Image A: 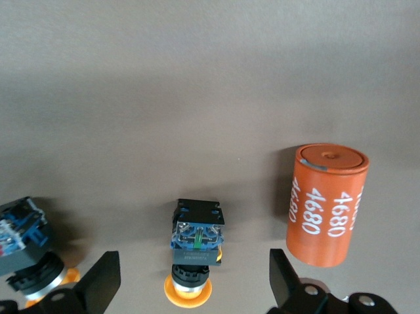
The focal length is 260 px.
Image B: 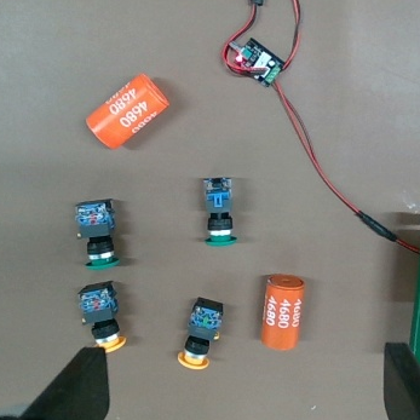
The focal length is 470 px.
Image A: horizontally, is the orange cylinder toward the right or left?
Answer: Right
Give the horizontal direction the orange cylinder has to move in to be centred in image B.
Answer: Right
